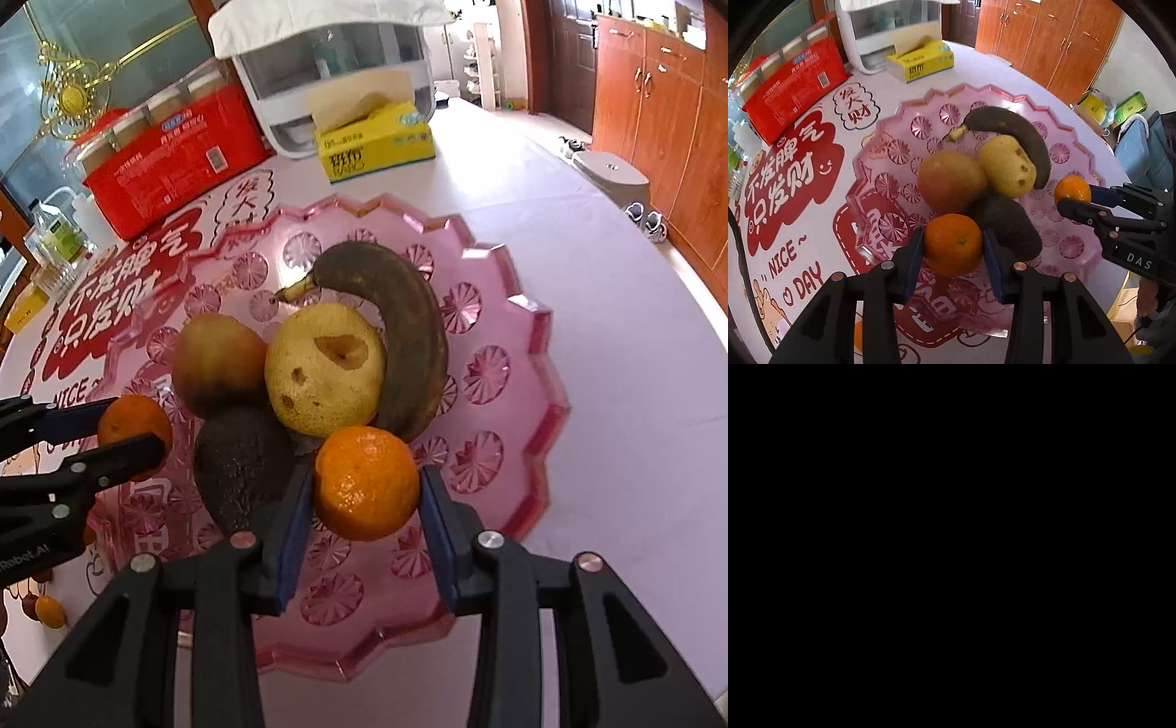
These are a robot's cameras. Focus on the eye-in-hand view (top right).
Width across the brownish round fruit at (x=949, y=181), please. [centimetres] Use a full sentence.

The brownish round fruit at (x=949, y=181) is approximately 5.8 centimetres in width.

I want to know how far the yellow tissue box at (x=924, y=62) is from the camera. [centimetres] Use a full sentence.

The yellow tissue box at (x=924, y=62) has a depth from the camera of 28.7 centimetres.

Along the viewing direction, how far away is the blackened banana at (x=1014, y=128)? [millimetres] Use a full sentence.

From the lens, the blackened banana at (x=1014, y=128) is about 190 millimetres away.

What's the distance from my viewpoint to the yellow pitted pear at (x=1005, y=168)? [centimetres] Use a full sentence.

The estimated depth of the yellow pitted pear at (x=1005, y=168) from the camera is 16.0 centimetres.

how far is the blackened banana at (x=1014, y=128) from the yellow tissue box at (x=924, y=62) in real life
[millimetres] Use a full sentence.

The Euclidean distance from the yellow tissue box at (x=924, y=62) to the blackened banana at (x=1014, y=128) measures 255 millimetres.

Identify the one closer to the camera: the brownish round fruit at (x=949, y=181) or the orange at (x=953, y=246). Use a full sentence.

Measured from the camera, the closer of the brownish round fruit at (x=949, y=181) and the orange at (x=953, y=246) is the orange.

